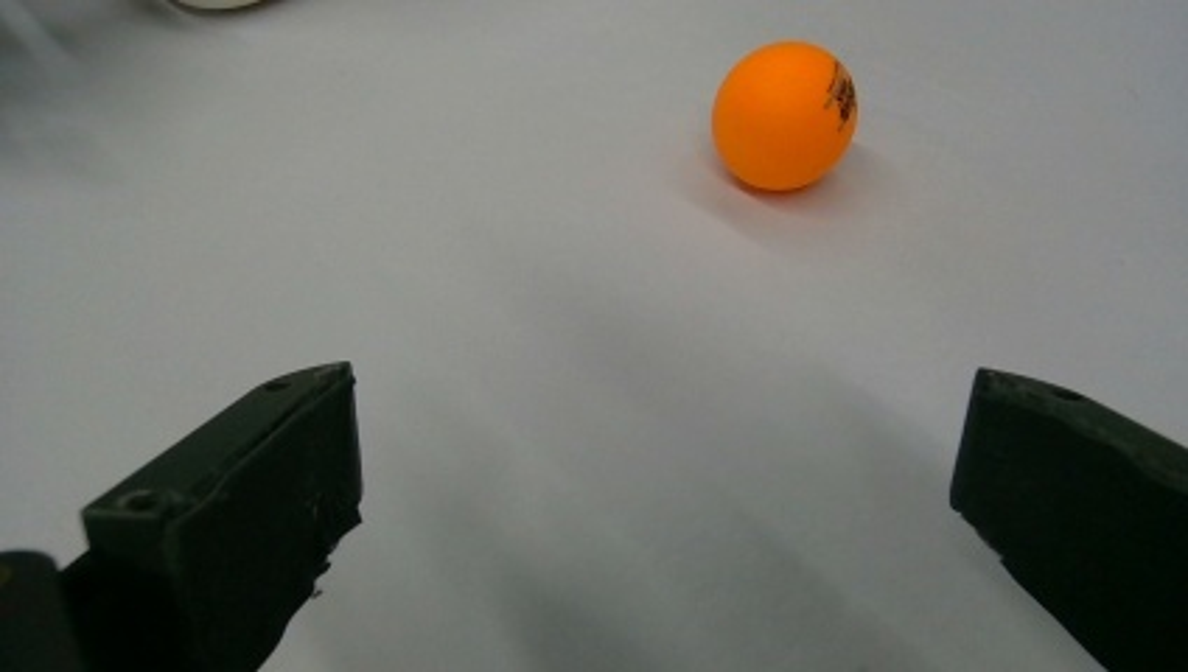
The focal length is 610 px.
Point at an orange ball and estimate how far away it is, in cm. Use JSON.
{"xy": [785, 105], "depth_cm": 16.0}
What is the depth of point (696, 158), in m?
0.195
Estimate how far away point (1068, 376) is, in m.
0.141
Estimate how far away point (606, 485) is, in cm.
13.3
